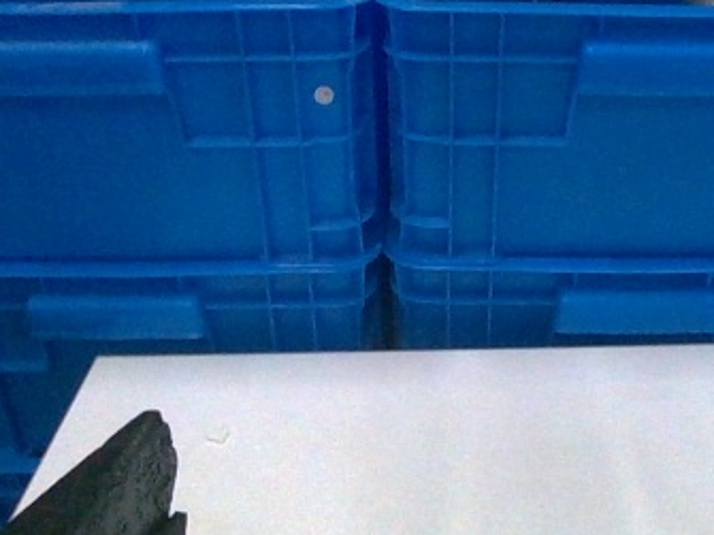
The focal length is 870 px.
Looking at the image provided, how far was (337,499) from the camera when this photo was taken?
43.4cm

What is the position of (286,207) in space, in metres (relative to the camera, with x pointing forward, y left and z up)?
(0.503, 0.039, 0.034)

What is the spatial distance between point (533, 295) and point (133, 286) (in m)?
0.242

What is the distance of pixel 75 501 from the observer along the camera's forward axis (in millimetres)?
85

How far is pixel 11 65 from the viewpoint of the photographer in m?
0.456

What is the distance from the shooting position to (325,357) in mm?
532

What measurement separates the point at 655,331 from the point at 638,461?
0.104 metres

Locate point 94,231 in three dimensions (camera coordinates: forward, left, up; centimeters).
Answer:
(52.0, 15.0, 2.1)

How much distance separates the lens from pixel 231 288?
0.532 m

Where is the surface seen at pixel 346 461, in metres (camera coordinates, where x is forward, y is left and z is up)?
(0.457, 0.005, -0.102)

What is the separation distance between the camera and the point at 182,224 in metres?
0.513

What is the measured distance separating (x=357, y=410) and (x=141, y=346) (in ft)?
0.504

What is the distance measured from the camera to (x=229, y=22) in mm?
443

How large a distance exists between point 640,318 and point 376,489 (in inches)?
7.72

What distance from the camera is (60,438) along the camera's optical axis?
1.605 feet

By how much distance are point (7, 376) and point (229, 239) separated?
183mm

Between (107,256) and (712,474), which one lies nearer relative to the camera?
(712,474)

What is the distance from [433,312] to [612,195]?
0.437ft

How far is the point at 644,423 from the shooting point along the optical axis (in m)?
0.463
